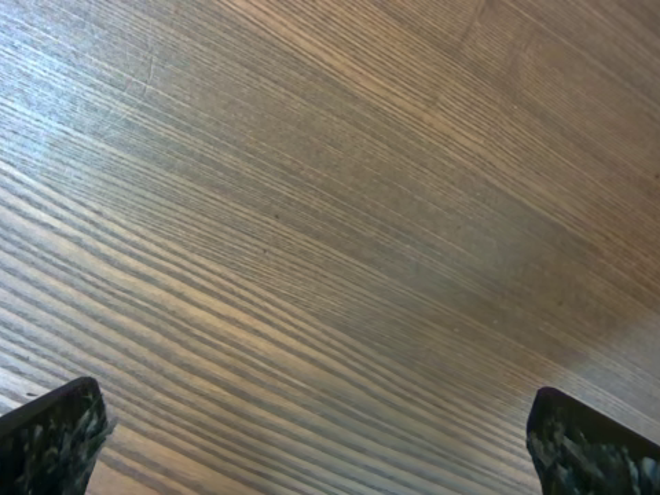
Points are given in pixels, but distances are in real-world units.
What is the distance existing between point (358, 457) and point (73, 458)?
0.19m

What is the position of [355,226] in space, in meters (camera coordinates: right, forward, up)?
(0.014, 0.247, 0.012)

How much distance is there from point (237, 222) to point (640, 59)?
29.1cm

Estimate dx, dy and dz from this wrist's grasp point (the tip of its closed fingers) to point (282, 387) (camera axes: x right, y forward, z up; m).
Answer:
(-0.023, 0.141, -0.040)

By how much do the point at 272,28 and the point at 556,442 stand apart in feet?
0.74

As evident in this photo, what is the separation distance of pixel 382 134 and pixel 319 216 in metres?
0.06

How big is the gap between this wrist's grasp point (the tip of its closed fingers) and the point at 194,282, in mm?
145

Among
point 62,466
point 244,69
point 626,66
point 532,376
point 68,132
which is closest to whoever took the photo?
point 62,466

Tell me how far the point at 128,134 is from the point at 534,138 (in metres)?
0.23

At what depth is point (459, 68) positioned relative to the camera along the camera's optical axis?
10.44 inches

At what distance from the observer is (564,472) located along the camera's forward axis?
84 millimetres

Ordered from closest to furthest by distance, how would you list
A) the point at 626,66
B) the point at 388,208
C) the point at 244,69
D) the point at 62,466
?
the point at 62,466, the point at 244,69, the point at 388,208, the point at 626,66

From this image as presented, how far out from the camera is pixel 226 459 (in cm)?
22.8

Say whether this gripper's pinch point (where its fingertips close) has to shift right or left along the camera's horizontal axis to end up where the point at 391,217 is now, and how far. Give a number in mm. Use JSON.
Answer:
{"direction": "right", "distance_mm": 37}

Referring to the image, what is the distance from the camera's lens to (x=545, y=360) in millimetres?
281

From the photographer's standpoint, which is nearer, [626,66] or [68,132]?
[68,132]

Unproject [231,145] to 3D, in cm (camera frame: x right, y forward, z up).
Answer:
(-5.1, 22.9, 5.3)

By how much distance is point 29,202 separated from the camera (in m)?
0.20

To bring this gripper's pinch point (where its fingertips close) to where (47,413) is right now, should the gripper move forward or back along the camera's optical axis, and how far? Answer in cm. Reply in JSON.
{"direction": "back", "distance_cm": 2.0}

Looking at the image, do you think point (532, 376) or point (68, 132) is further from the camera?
point (532, 376)

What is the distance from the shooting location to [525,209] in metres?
0.28

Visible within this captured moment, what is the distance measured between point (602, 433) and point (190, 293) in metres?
0.19

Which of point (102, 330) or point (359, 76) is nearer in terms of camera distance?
point (102, 330)

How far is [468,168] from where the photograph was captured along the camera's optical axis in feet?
0.87

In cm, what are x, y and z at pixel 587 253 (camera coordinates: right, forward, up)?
(16.7, 29.0, -0.4)

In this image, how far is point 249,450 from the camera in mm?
231

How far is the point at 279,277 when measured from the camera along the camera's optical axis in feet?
0.77
